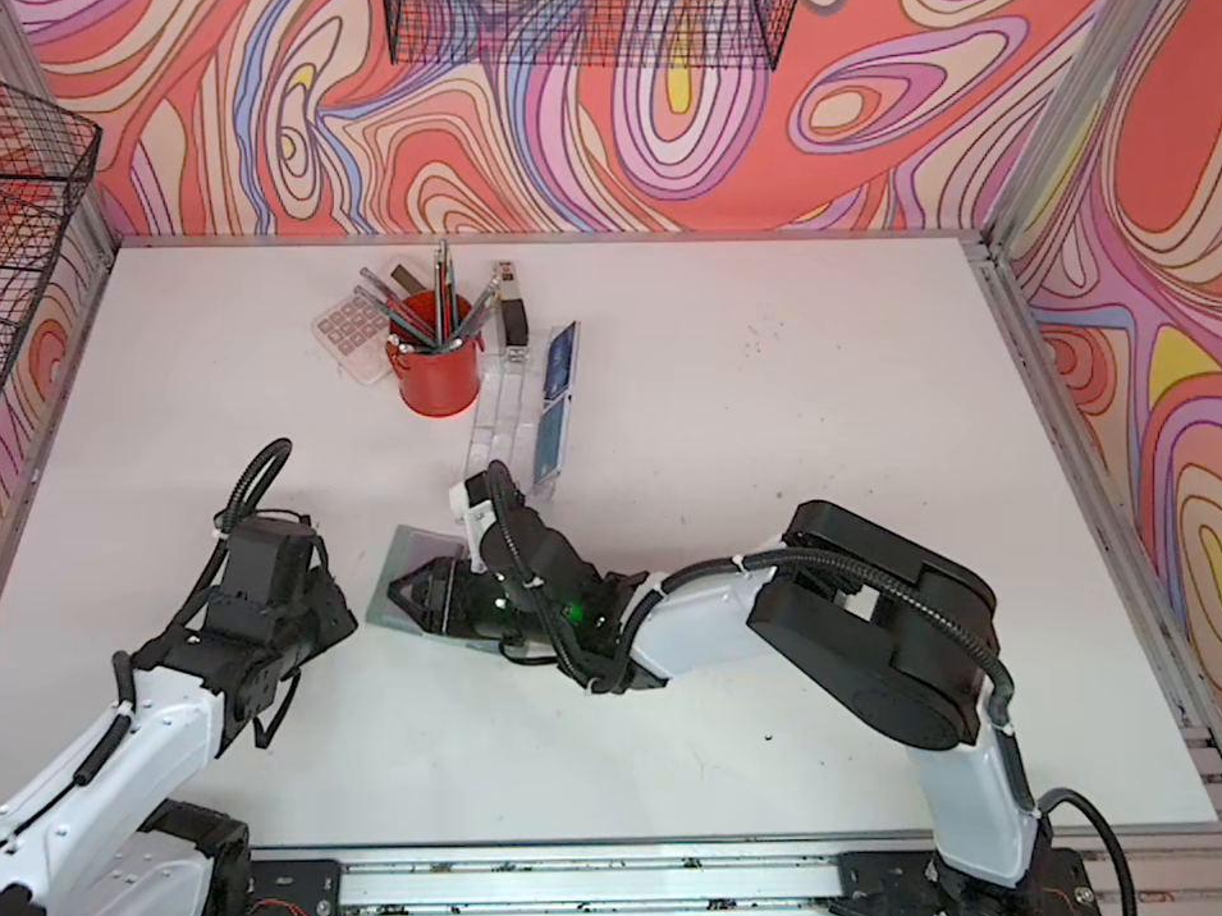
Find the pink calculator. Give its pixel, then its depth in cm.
(355, 329), 112.2 cm
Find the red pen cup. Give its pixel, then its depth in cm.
(434, 353), 100.6 cm
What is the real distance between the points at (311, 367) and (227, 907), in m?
0.585
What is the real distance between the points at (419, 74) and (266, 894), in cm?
83.7
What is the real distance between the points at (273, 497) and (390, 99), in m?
0.545
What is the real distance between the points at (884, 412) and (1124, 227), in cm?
33.0
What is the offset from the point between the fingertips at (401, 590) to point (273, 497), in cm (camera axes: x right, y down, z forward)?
-9.2, -10.9, -11.5
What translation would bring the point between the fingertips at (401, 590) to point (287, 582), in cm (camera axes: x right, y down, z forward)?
-6.0, -6.0, -19.5
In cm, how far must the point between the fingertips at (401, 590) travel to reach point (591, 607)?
22.2
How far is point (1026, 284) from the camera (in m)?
1.247
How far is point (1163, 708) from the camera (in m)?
0.860
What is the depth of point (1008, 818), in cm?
60.4
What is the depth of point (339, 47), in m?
1.069
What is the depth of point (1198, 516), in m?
0.928
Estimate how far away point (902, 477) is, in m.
1.017
